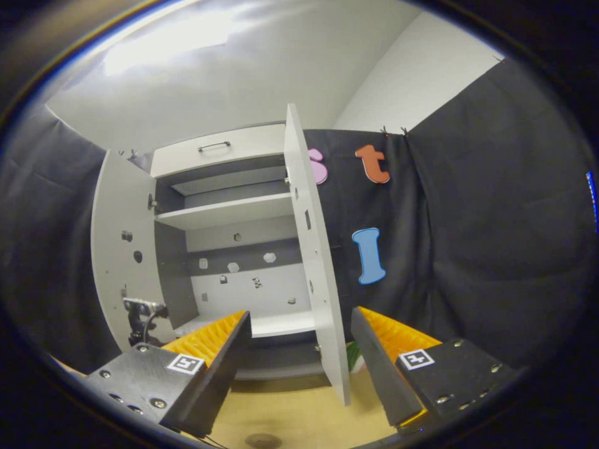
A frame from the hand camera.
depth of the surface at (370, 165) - 42.2 inches
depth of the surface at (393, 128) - 53.7 inches
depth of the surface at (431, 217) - 40.6 inches
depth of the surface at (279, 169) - 29.6 inches
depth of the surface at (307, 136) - 42.3 inches
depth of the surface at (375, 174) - 41.8 inches
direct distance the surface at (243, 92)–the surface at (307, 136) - 50.4 inches
